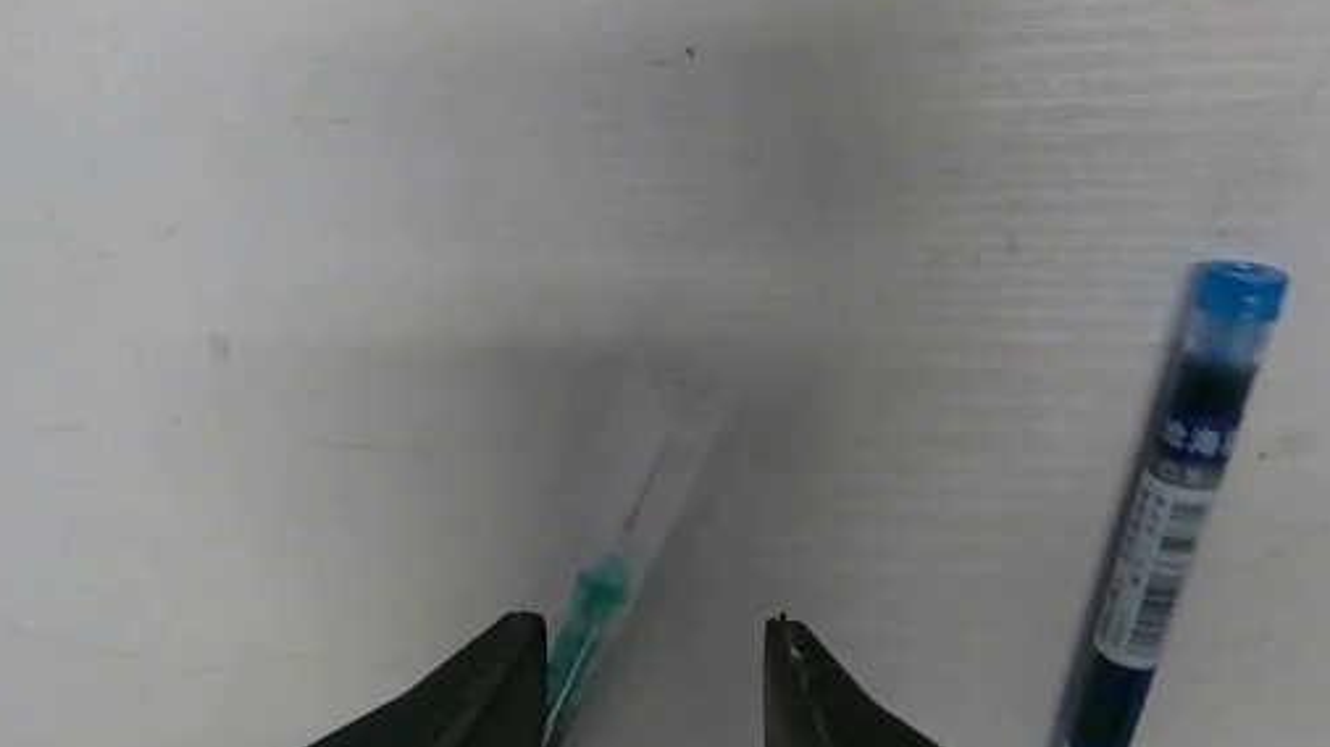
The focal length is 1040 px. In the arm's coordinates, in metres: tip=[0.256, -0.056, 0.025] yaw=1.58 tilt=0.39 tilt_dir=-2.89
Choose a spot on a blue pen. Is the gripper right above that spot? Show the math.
Blue pen: at (1241, 293)
Going straight down, the gripper lands at: (664, 583)
Error right in the picture ≈ 0.072 m
Error up in the picture ≈ 0.051 m
Picture right, in the arm's axes = (cos(yaw), sin(yaw)) = (cos(1.58), sin(1.58)) = (-0.009, 1.000)
Picture up, in the arm's axes = (-sin(yaw), cos(yaw)) = (-1.000, -0.009)
Move = error right × picture right + error up × picture up = 0.072 × (-0.009, 1.000) + 0.051 × (-1.000, -0.009) = (-0.052, 0.072) m
Target = tip + move = (0.256, -0.056) + (-0.052, 0.072) = (0.204, 0.016) m
Distance to move = √((-0.052)² + 0.072²) = 0.089 m
Lined up (within 0.02 m)? 0.089 ≥ 0.02, so no
